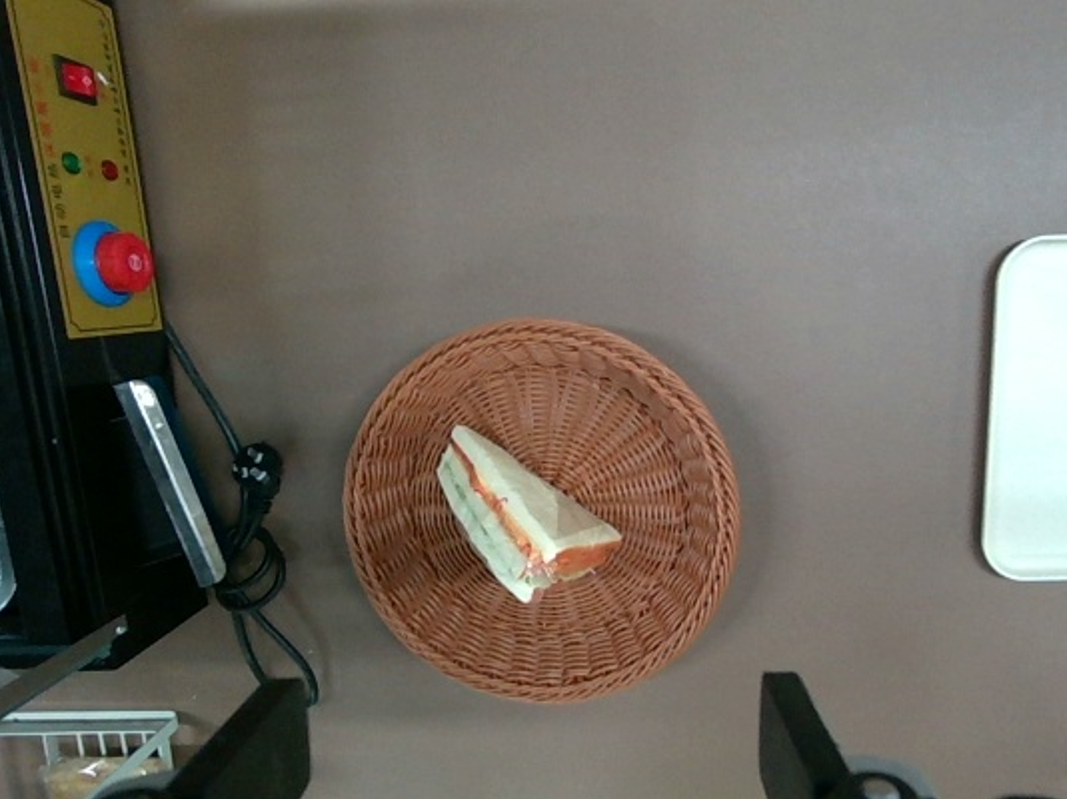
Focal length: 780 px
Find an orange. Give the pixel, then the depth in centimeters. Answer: I can't spot any orange.
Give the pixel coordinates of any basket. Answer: (650,616)
